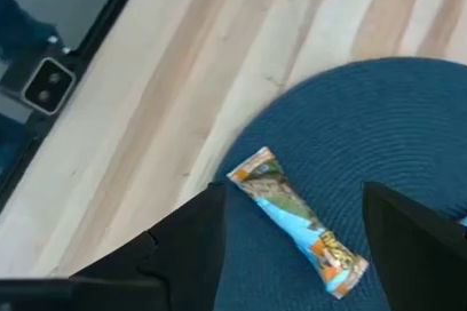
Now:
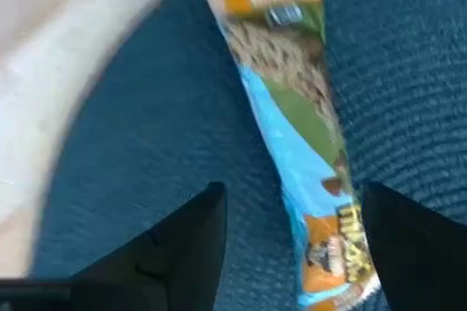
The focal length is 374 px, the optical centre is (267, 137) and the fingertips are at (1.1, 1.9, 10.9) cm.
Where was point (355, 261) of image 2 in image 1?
[340, 257]
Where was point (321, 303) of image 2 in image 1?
[338, 286]
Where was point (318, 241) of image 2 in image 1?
[319, 255]
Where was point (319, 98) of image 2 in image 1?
[290, 195]
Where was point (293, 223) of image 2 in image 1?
[306, 254]
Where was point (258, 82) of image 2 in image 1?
[263, 201]
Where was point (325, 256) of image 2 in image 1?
[326, 260]
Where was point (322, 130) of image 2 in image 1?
[296, 206]
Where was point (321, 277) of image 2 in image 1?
[330, 271]
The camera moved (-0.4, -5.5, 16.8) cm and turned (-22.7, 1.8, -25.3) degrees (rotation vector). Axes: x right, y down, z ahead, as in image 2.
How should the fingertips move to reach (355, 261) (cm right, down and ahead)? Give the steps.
Match in image 1: (340, 257)
Lens distortion: small
Without the rotation = (340, 257) rotated by (22.7, -1.8, 25.3) degrees = (301, 125)
Parallax in y = 125 - 261 = -136 px
Pixels from centre = 125 - 137 = -12 px
Depth = (focal length × move down - pixels from centre × move ahead) / parallax = (374 × (-5.5) - (-12) × 16.8) / (-136) = (-2057 - (-201.6)) / (-136) = -1855.4 / (-136) = 13.6 cm
Right of the camera = (x - centre x) × depth / focal length = (355 - 267) × 13.6 / 374 = 3.2 cm
Down from the camera = (y - centre y) × depth / focal length = (261 - 137) × 13.6 / 374 = 4.5 cm
Offset = (right, down, depth) - fingertips = (3.2, 4.5, 13.6) - (1.1, 1.9, 10.9) = (2.1, 2.6, 2.7) cm
Between the fingers? no
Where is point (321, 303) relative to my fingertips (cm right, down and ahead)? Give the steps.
Match in image 1: (338, 286)
Lens distortion: small
Without the rotation = (338, 286) rotated by (22.7, -1.8, 25.3) degrees = (287, 147)
Parallax in y = 147 - 303 = -156 px
Pixels from centre = 147 - 137 = 10 px
Depth = (focal length × move down - pixels from centre × move ahead) / parallax = (374 × (-5.5) - 10 × 16.8) / (-156) = (-2057 - 168) / (-156) = -2225 / (-156) = 14.3 cm
Right of the camera = (x - centre x) × depth / focal length = (321 - 267) × 14.3 / 374 = 2.1 cm
Down from the camera = (y - centre y) × depth / focal length = (303 - 137) × 14.3 / 374 = 6.3 cm
Offset = (right, down, depth) - fingertips = (2.1, 6.3, 14.3) - (1.1, 1.9, 10.9) = (1.0, 4.4, 3.4) cm
Between the fingers? no
